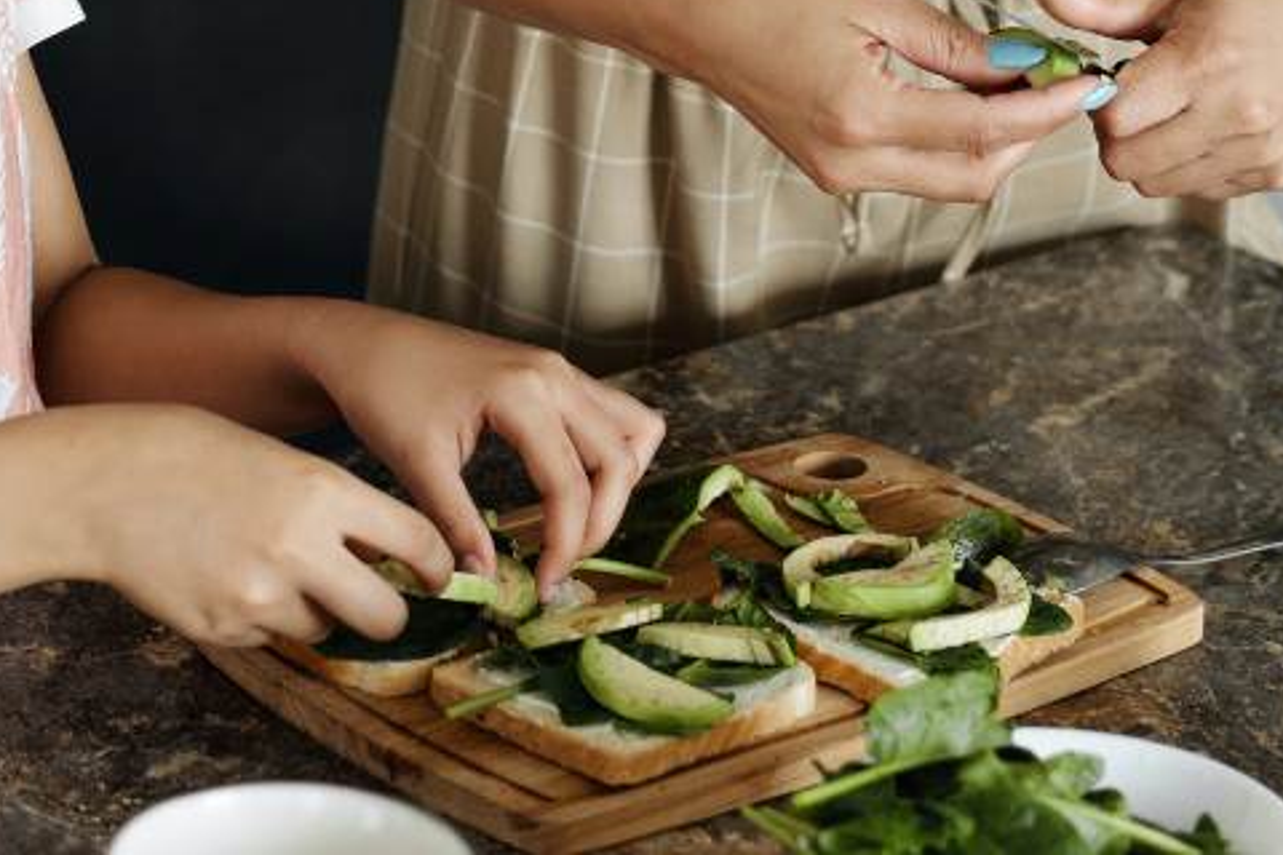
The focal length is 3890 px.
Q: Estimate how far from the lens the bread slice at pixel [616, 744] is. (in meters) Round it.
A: 1.3 m.
